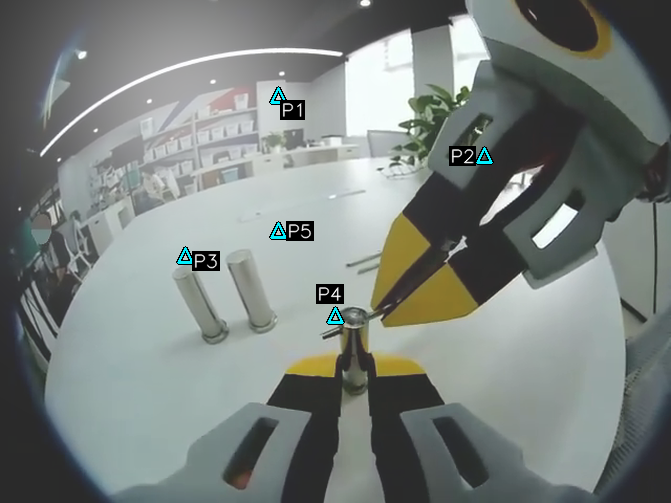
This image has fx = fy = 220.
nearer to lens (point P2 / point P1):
point P2
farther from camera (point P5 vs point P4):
point P5
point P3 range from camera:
279 millimetres
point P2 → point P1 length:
5709 millimetres
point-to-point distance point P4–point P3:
270 millimetres
